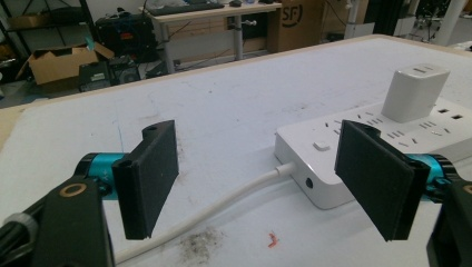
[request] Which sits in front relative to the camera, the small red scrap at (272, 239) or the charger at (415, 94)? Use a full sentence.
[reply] Depth-wise, of the small red scrap at (272, 239) and the charger at (415, 94), the nearer is the small red scrap.
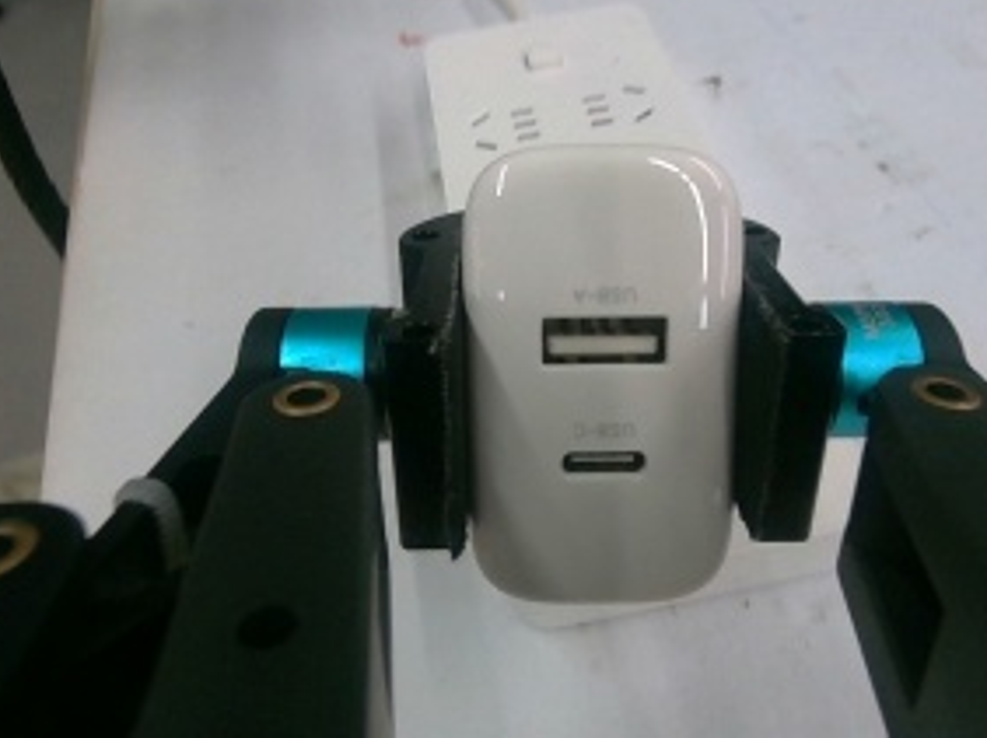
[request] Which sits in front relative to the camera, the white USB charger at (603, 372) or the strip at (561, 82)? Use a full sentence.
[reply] Depth-wise, of the white USB charger at (603, 372) and the strip at (561, 82), the nearer is the white USB charger.
